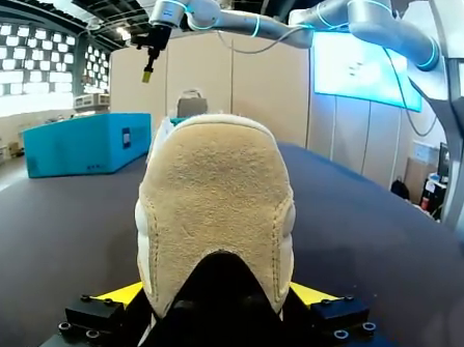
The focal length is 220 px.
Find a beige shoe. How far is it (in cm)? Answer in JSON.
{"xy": [216, 194], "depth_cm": 8.0}
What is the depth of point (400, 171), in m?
2.12
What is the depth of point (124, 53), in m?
2.12
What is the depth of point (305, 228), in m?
0.24
